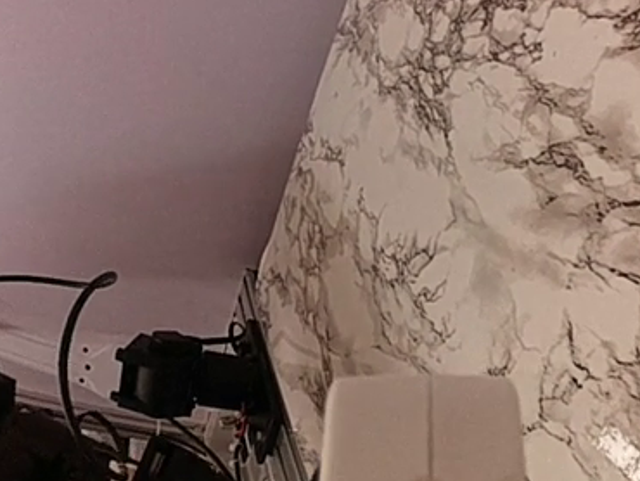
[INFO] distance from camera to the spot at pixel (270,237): 74.0 centimeters.
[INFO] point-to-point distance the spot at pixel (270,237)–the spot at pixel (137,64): 27.1 centimeters.
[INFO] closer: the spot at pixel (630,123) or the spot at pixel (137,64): The spot at pixel (630,123).
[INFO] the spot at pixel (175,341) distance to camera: 59.8 centimeters.
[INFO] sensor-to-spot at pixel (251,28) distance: 70.2 centimeters.
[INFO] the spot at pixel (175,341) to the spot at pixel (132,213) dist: 23.9 centimeters.
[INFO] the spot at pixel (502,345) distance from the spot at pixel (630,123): 11.8 centimeters.
